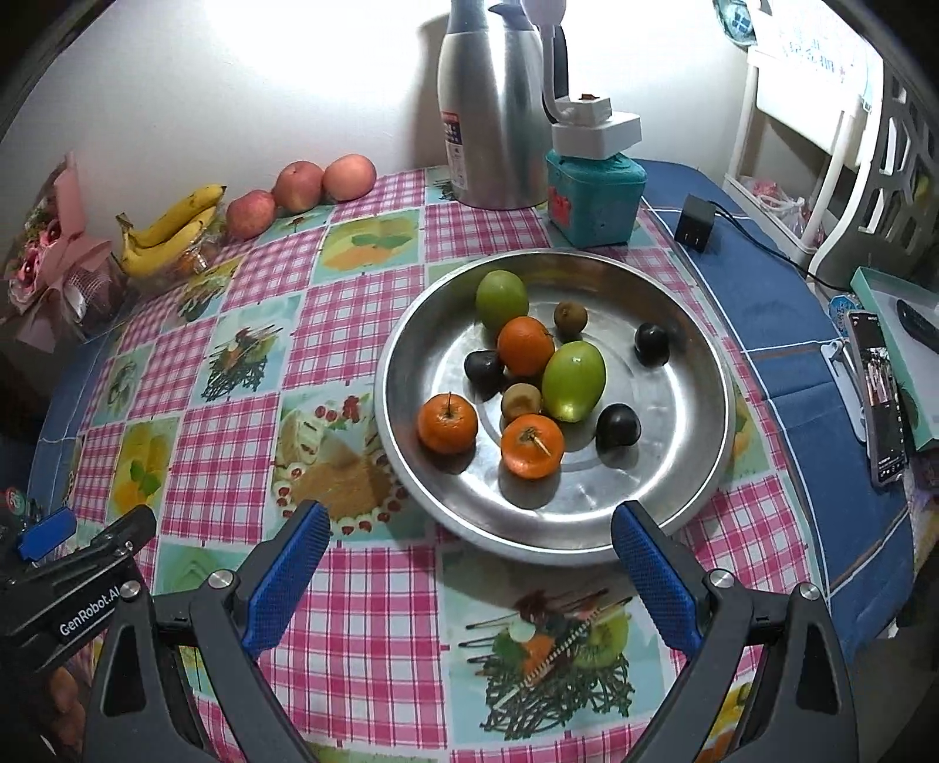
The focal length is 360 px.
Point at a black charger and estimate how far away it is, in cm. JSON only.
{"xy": [696, 223], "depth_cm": 28.4}
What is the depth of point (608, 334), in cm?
26.0
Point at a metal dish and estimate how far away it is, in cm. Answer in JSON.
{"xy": [552, 520], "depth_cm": 19.6}
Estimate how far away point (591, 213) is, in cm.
27.7
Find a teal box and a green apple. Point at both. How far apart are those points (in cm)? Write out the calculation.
Teal box: pixel (594, 197), depth ≈ 26.1 cm
Green apple: pixel (575, 374), depth ≈ 20.4 cm
Difference across the image ≈ 16.8 cm
Depth difference = 26.1 − 20.4 = 5.7 cm
Straight-line distance = √(difference across the image² + depth difference²) = √(16.8² + 5.7²) = 17.7 cm
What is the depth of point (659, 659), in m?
0.138
